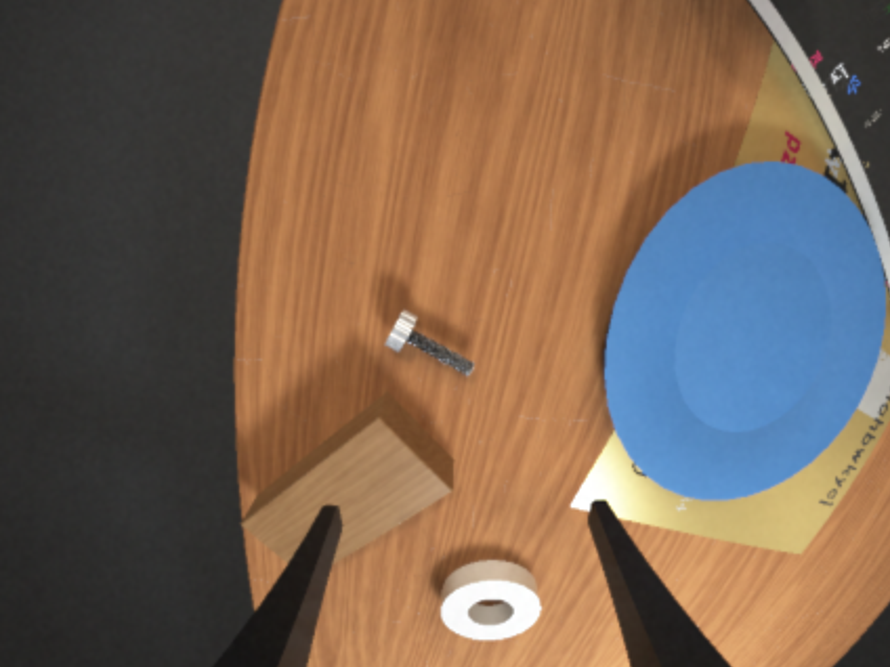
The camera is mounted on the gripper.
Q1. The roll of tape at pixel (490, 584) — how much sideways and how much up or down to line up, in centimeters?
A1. right 1.8 / down 13.1

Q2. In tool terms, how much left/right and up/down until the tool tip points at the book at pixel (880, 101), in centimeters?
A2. right 23.8 / up 18.0

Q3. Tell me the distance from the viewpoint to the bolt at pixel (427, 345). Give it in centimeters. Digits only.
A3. 22.0

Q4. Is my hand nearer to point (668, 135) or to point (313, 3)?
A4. point (668, 135)

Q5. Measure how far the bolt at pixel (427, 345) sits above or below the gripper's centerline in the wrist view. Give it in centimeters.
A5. up 2.5

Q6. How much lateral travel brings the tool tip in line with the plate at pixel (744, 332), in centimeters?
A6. right 15.6

